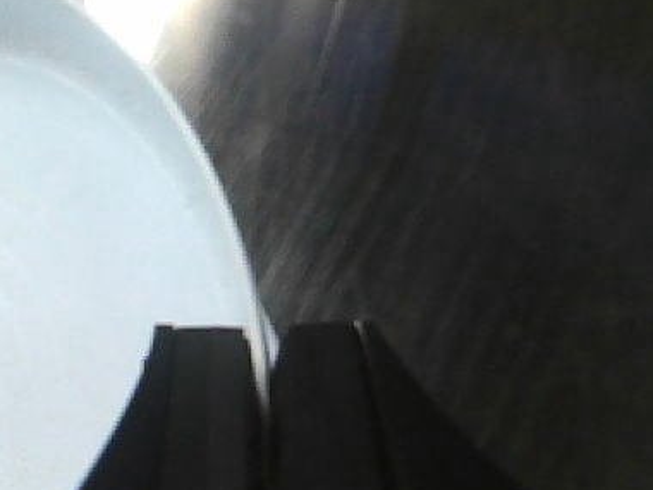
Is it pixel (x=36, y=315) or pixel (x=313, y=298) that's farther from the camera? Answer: pixel (x=313, y=298)
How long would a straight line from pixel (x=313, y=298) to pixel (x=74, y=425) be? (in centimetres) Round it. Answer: 15
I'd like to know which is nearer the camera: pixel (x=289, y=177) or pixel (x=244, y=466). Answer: pixel (x=244, y=466)
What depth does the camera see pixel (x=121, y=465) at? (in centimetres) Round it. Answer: 9
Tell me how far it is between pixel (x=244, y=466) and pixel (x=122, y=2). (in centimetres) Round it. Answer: 31
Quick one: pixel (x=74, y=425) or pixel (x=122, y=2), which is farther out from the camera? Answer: pixel (x=122, y=2)
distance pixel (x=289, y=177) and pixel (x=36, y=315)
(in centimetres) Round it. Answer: 17
